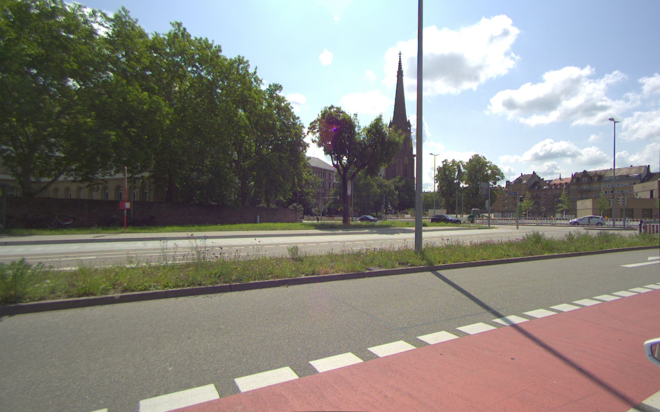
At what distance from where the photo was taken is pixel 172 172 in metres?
32.5

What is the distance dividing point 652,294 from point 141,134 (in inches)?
1324

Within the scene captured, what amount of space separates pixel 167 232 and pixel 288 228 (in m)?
7.49

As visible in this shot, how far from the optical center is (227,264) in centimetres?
716

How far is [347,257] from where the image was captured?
8485 millimetres

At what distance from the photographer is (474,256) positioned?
9478 millimetres

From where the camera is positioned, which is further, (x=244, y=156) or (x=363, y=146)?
(x=244, y=156)

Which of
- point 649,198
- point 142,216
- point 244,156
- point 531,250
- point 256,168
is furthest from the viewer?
point 649,198

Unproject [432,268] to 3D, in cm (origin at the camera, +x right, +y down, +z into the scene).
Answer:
(240, 139, 815)

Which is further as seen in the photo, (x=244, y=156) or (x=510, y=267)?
(x=244, y=156)

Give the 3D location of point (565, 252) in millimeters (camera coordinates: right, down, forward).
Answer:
(8001, 1447, 11612)

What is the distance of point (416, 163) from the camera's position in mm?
9649

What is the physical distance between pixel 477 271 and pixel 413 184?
2.91 m

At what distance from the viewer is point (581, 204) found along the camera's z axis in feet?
213

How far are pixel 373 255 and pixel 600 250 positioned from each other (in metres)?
9.51

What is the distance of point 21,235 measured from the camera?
15856 millimetres

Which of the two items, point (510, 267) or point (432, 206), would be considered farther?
point (432, 206)

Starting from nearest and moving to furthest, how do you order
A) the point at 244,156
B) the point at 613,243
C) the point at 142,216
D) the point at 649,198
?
1. the point at 613,243
2. the point at 142,216
3. the point at 244,156
4. the point at 649,198

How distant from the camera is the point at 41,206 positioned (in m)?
25.7

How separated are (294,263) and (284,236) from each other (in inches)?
483

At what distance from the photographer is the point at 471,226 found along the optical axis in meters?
28.4

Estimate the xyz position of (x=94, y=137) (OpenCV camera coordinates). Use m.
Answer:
(-16.19, -4.67, 23.02)

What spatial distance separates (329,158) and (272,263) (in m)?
25.2
